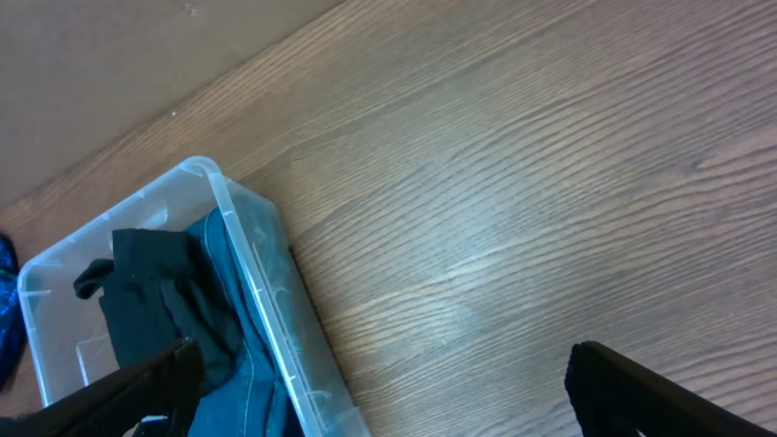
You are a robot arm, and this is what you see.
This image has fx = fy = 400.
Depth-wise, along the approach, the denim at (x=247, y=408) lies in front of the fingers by 21.5 cm.
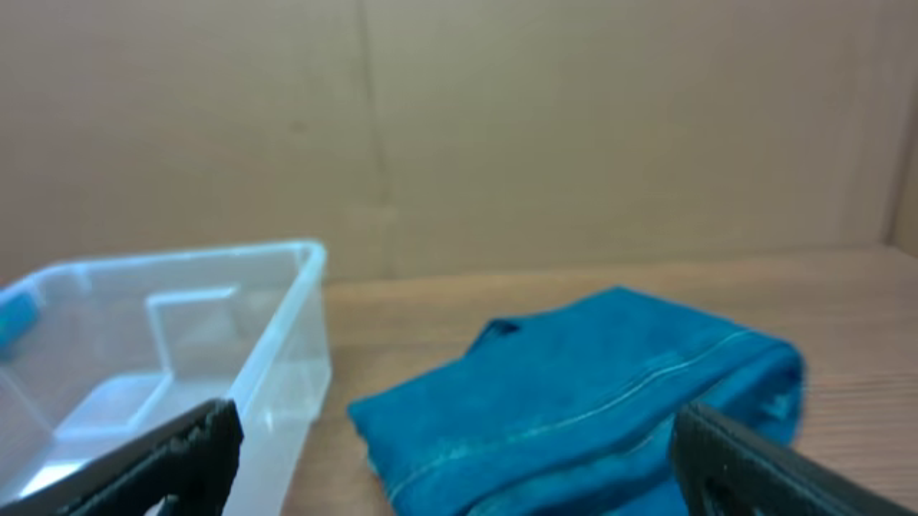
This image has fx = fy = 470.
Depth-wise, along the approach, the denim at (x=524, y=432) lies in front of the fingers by 15.7 cm.
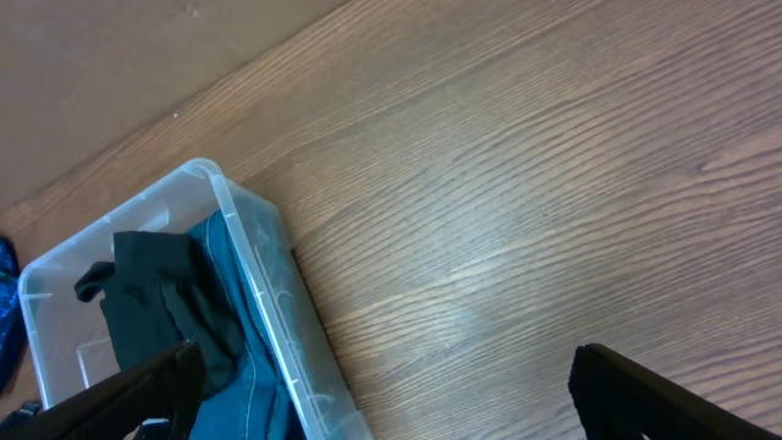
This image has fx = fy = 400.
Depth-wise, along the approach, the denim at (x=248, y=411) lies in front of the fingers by 21.5 cm.
